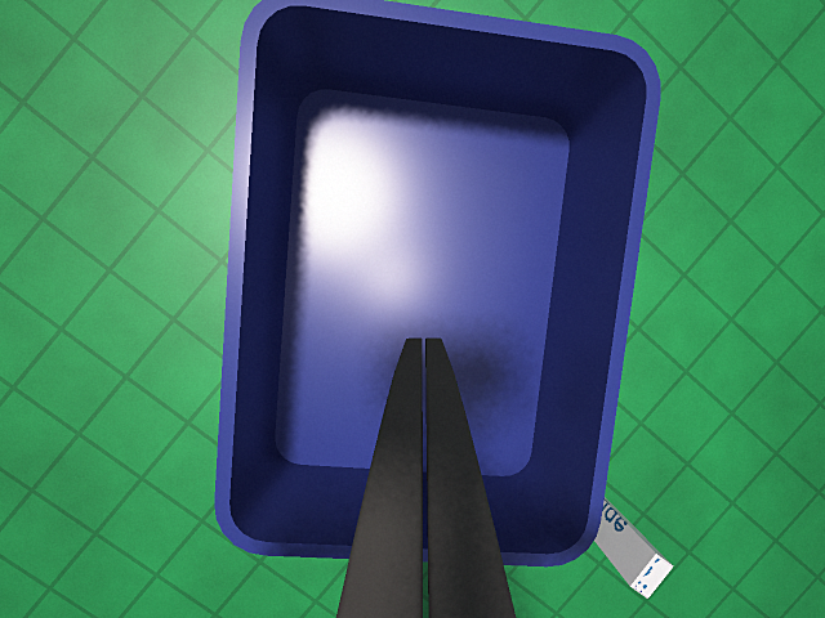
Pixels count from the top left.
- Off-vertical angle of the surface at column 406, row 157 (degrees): 90°
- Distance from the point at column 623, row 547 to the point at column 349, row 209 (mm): 197 mm
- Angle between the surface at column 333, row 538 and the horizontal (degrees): 88°
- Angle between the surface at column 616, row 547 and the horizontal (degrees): 90°
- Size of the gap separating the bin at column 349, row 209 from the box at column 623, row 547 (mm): 26 mm
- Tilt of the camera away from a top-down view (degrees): 6°
